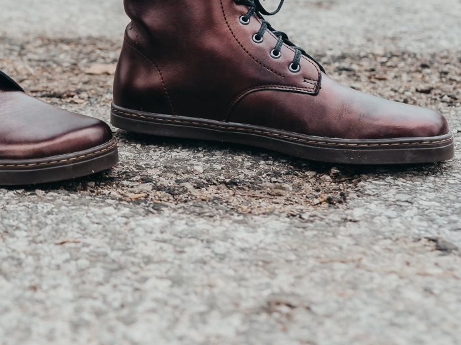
At full length, the brown rubber outsole at [291, 141] measures close to 27.0cm.
In this image, the depth of the brown rubber outsole at [291, 141] is roughly 91.7cm.
